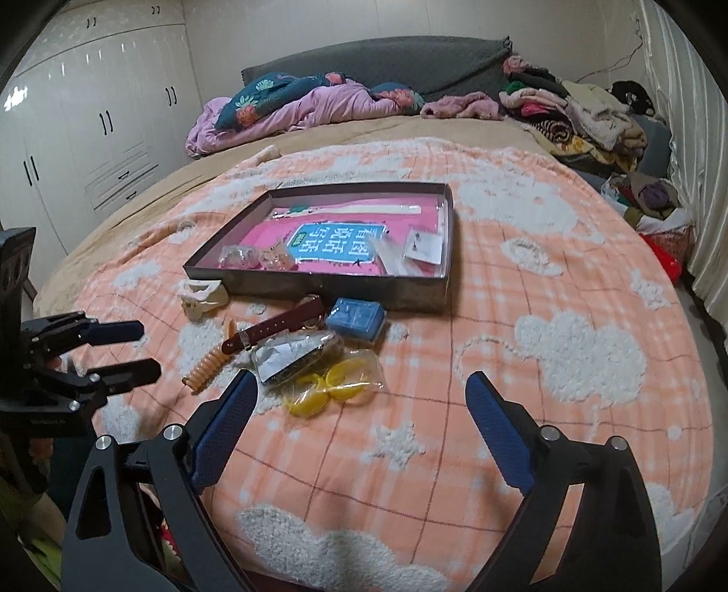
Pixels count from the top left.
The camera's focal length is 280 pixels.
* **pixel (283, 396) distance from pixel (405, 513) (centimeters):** 13
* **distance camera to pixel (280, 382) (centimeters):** 21
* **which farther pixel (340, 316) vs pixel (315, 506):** pixel (340, 316)
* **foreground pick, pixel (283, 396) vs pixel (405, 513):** pixel (405, 513)
